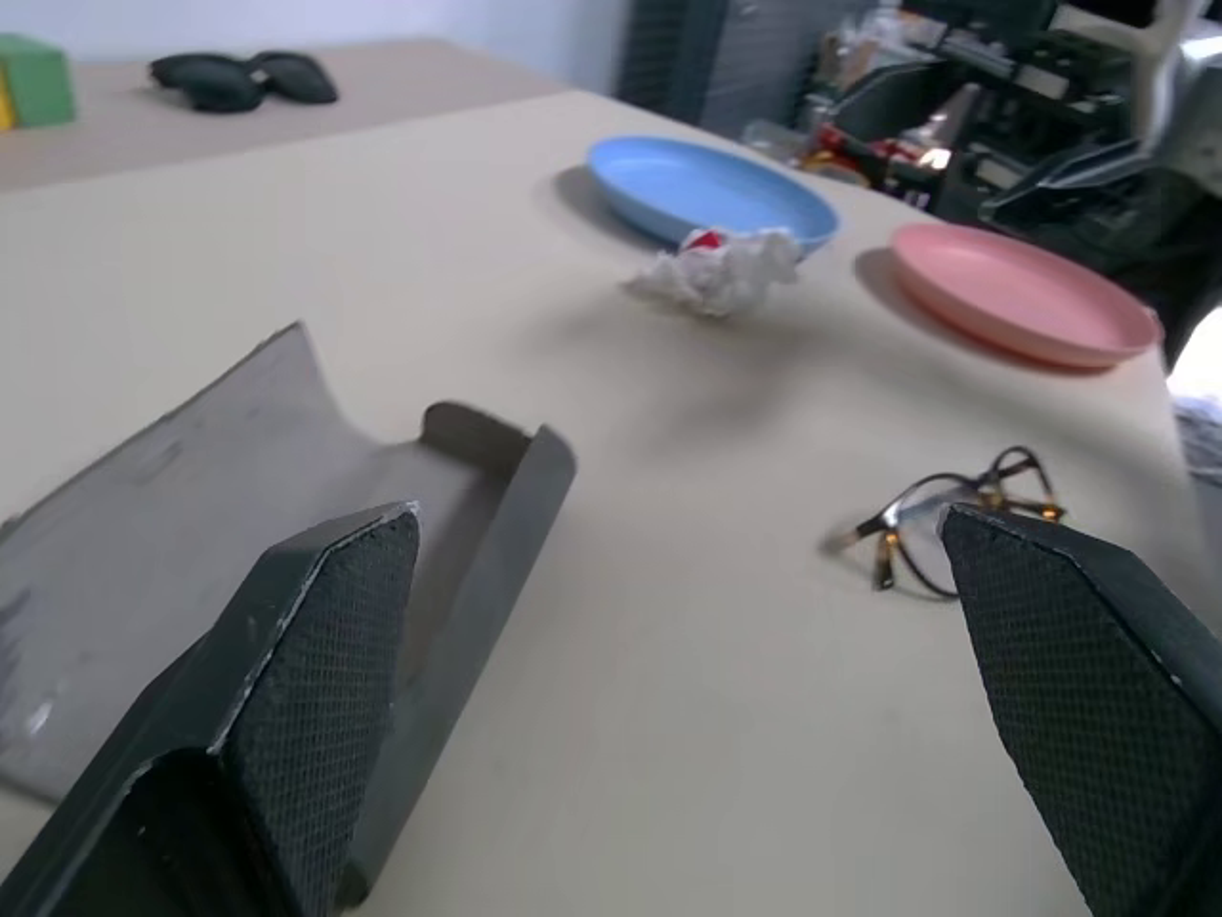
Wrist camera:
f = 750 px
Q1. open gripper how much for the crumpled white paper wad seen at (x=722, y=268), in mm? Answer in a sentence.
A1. A grasp on the crumpled white paper wad seen at (x=722, y=268) requires a jaw opening of about 47 millimeters.

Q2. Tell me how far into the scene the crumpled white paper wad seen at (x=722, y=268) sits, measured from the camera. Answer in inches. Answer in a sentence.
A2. From where the picture was taken, the crumpled white paper wad seen at (x=722, y=268) is about 16.4 inches away.

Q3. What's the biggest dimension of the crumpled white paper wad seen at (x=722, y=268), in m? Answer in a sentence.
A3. The span of the crumpled white paper wad seen at (x=722, y=268) along its longest direction is 0.085 meters.

